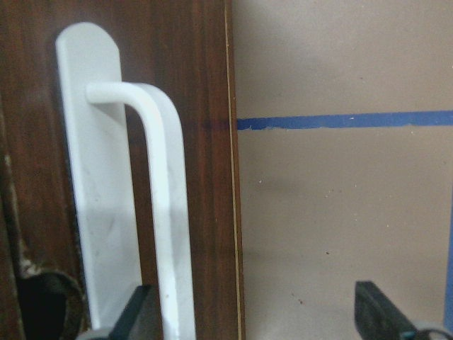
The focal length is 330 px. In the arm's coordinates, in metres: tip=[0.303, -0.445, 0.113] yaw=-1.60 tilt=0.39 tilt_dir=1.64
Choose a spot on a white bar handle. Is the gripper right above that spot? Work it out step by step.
White bar handle: pixel (164, 213)
Where the gripper would land: (298, 222)
Error right in the picture: about -0.013 m
Error up in the picture: about 0.051 m
Picture right, in the arm's axes = (cos(yaw), sin(yaw)) = (cos(-1.60), sin(-1.60)) = (-0.029, -1.000)
Picture up, in the arm's axes = (-sin(yaw), cos(yaw)) = (1.000, -0.029)
Move = error right * picture right + error up * picture up = -0.013 * (-0.029, -1.000) + 0.051 * (1.000, -0.029) = (0.051, 0.012) m
Target = tip + move = (0.303, -0.445) + (0.051, 0.012) = (0.354, -0.433) m
Distance to move = sqrt(0.051^2 + 0.012^2) = 0.052 m
Lined up (within 0.02 m)? 0.052 >= 0.02, so no
